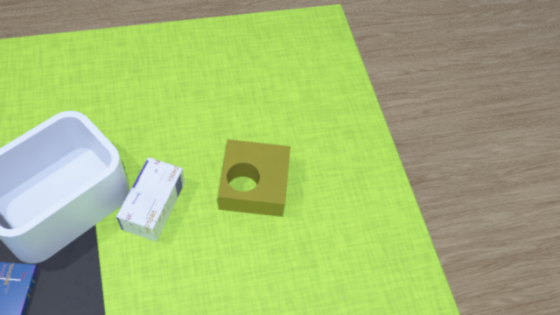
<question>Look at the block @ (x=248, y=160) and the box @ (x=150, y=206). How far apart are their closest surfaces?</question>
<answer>0.046 m</answer>
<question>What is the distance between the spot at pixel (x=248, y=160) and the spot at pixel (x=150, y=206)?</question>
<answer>0.128 m</answer>
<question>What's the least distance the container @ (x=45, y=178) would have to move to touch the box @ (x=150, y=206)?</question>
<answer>0.011 m</answer>
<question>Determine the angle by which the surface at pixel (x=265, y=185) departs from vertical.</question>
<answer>90°</answer>
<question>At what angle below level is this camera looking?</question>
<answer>58°</answer>
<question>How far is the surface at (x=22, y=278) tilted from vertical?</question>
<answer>90°</answer>
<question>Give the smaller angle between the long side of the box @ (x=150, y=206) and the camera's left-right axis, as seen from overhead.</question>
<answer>72°</answer>
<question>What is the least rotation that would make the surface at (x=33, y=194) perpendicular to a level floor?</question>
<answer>90°</answer>
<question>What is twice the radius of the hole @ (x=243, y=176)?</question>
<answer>0.039 m</answer>
